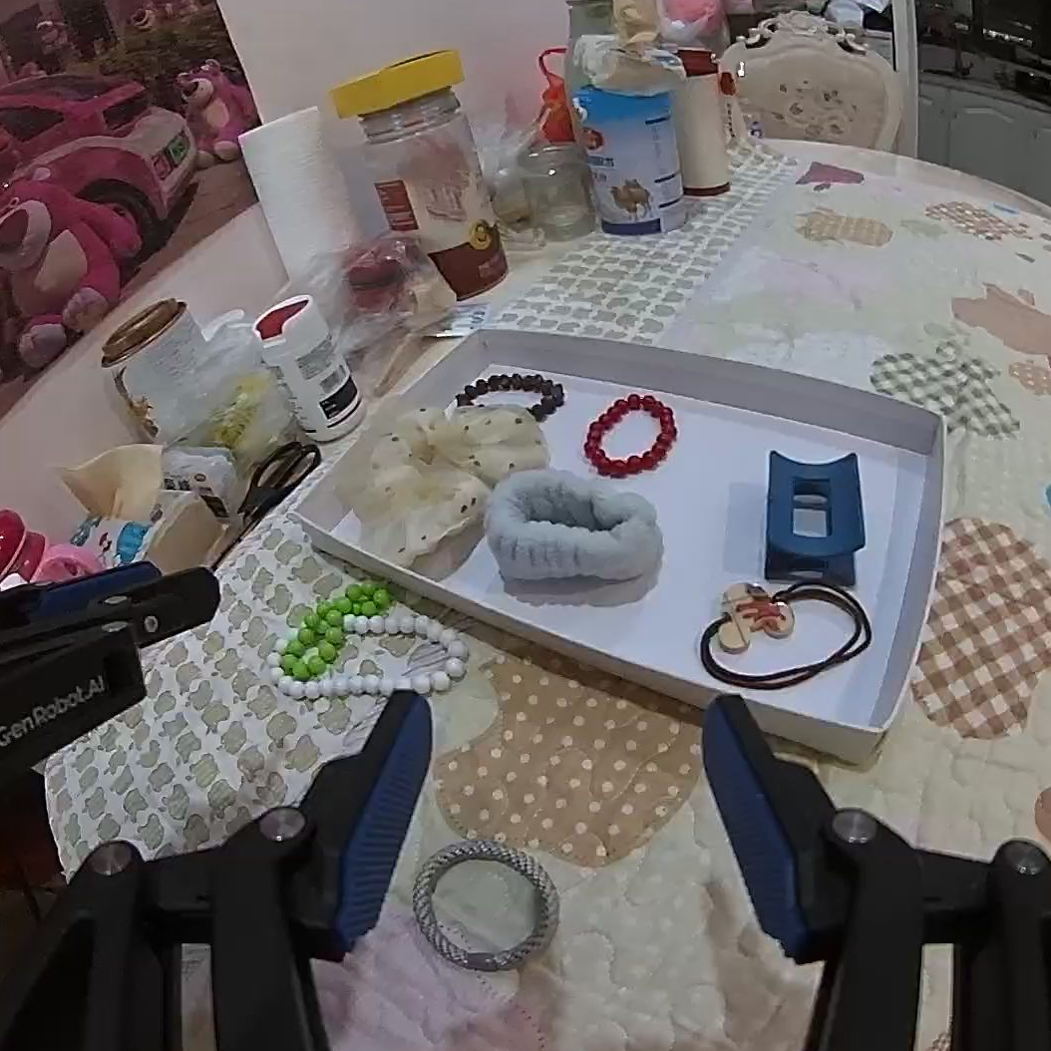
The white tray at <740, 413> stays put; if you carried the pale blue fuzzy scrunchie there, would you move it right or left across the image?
right

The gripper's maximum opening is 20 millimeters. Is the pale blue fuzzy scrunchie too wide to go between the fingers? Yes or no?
yes

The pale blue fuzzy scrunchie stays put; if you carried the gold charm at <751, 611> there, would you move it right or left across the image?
left

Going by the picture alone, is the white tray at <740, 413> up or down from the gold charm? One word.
up

